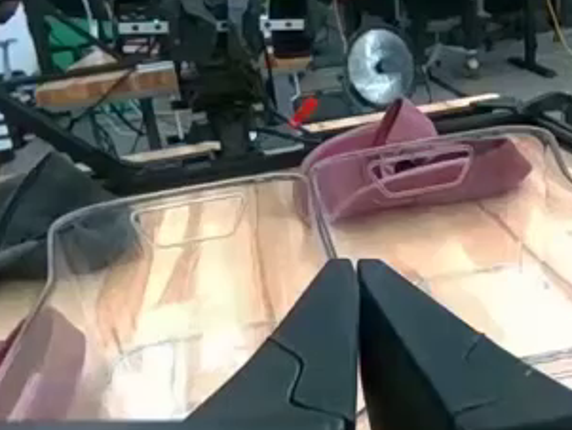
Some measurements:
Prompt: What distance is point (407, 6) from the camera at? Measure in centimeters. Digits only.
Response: 453.7

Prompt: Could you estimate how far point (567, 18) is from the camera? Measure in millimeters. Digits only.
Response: 4698

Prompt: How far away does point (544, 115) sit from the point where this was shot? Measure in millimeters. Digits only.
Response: 756

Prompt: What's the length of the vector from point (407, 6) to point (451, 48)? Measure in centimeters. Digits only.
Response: 47.1

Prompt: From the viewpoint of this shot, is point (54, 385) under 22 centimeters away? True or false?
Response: False.

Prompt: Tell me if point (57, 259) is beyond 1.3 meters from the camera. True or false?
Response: False.

